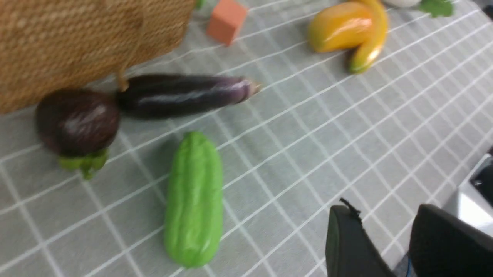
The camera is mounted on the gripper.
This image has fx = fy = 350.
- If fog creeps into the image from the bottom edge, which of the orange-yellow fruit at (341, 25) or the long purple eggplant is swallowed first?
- The long purple eggplant
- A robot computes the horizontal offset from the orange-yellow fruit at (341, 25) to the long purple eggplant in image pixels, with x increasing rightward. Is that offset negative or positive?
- Negative
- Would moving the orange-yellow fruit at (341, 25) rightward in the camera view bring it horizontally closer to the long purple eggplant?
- No
